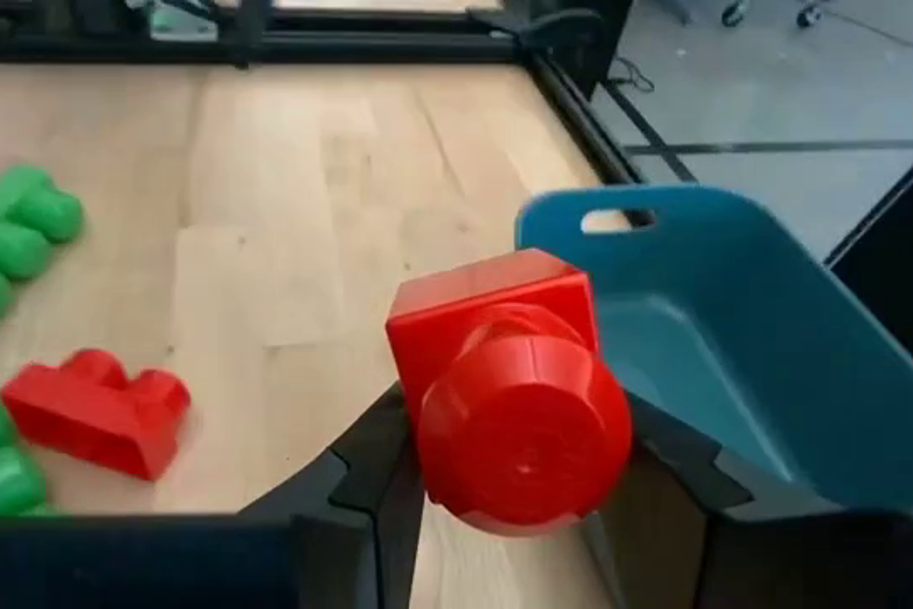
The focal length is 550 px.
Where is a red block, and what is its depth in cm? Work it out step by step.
Position in the image: (92, 415)
Endpoints: (13, 379), (175, 433)
Span in the image = sqrt((175 - 13)**2 + (433 - 379)**2) = 171 px
True span ~ 6.7 cm
Distance from the camera = focal length * true span / span in the image = 550 * 6.7 / 171 = 21.5 cm
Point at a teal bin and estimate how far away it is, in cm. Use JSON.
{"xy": [746, 344], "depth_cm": 30.1}
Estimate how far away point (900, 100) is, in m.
2.74
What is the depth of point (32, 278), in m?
0.30
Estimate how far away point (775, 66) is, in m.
2.83
